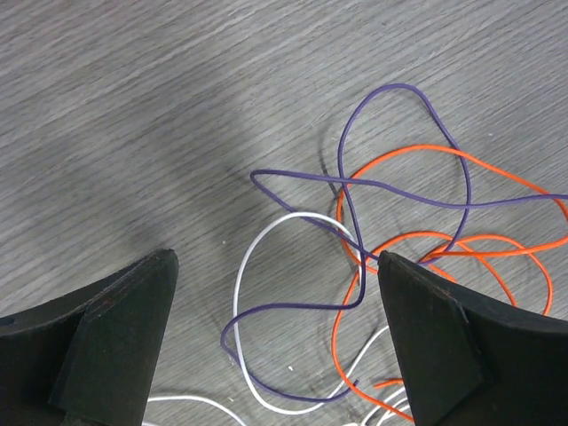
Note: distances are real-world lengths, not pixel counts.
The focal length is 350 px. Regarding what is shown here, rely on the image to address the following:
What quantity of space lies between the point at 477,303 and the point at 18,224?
17.0 centimetres

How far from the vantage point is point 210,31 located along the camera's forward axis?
0.142 meters

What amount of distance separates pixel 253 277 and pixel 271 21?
114mm

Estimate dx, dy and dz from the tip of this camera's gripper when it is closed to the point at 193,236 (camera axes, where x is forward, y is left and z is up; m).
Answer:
(0.009, 0.038, 0.008)

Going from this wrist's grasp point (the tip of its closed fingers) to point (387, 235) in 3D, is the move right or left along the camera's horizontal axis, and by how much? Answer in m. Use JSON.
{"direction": "right", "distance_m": 0.056}

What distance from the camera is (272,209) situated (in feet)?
0.536

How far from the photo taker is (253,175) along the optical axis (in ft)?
0.516

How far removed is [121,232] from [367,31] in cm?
14.1

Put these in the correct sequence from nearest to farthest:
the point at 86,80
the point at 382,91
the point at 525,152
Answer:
the point at 86,80, the point at 382,91, the point at 525,152

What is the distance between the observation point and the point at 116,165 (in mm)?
146

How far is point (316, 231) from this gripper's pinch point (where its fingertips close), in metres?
0.030

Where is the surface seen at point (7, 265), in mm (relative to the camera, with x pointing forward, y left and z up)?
(145, 117, -21)

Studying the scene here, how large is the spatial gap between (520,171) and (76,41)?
219 millimetres

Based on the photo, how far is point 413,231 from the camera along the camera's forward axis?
0.593 ft

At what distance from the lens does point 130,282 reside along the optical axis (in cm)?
10.4

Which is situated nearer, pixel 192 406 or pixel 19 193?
pixel 19 193

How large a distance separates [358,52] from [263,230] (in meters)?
0.091

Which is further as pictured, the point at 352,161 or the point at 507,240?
the point at 507,240

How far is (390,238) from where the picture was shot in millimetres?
179

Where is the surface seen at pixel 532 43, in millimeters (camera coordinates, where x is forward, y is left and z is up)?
(172, -123, 85)

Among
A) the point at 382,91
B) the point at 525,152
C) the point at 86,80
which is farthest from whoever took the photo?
the point at 525,152

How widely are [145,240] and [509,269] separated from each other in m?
0.198

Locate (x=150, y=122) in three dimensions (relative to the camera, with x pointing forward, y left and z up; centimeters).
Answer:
(14.5, 5.6, 3.8)

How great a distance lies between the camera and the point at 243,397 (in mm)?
182

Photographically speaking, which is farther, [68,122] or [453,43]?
[453,43]

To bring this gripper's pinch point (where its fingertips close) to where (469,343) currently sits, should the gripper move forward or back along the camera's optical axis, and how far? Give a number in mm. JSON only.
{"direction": "back", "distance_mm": 71}

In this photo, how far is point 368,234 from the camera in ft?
0.578
